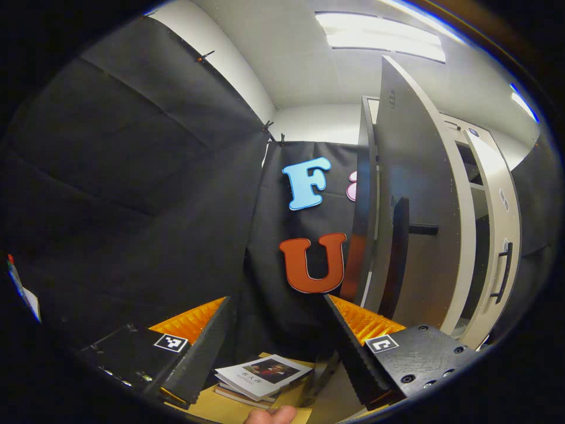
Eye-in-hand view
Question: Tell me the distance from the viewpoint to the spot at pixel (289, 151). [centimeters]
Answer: 109.8

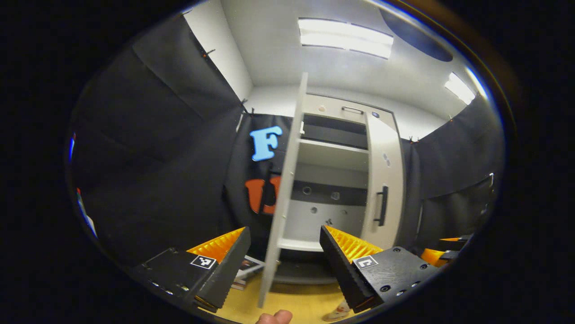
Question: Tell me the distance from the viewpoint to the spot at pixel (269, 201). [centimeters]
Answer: 96.5

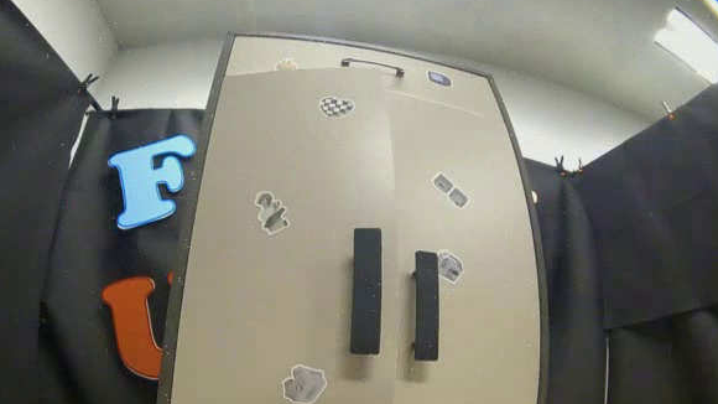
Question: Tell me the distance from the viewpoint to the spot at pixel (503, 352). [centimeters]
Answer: 45.3

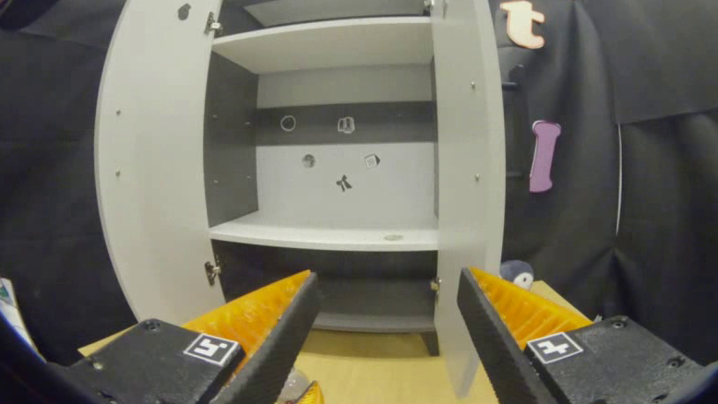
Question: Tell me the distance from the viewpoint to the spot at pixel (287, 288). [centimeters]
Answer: 13.9

